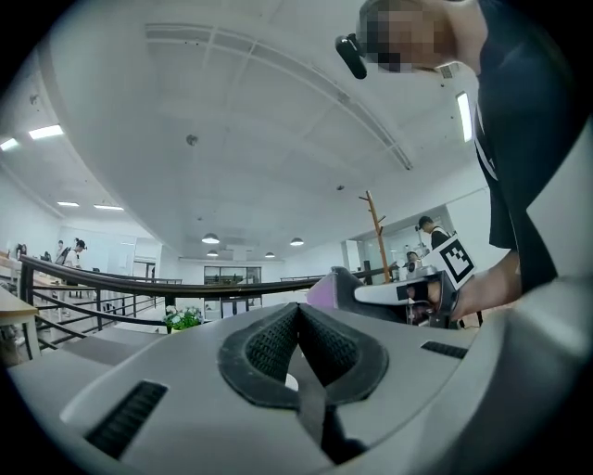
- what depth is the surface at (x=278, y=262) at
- Around 280.4 inches
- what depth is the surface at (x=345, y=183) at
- Around 153.6 inches
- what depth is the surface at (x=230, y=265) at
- Around 246.8 inches
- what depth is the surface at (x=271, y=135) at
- Around 93.4 inches
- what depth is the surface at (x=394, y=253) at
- Around 183.9 inches
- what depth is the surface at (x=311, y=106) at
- Around 72.4 inches
